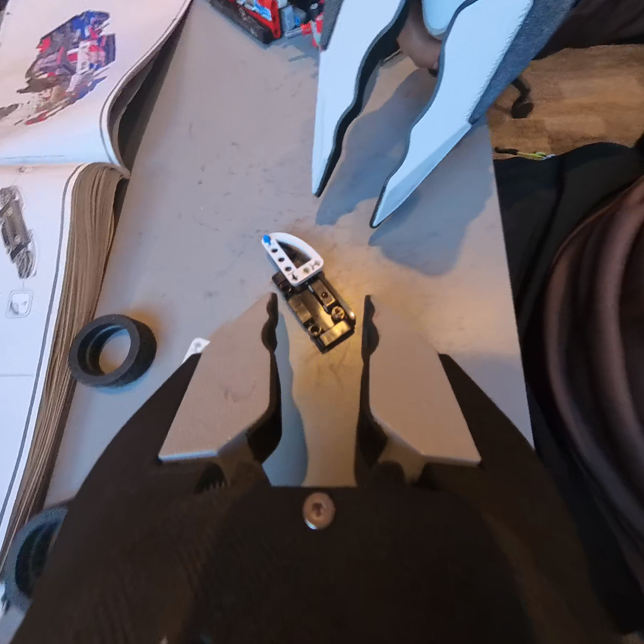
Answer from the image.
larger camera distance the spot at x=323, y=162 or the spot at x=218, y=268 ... spot at x=218, y=268
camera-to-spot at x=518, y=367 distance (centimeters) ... 15
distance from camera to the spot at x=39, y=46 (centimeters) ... 27
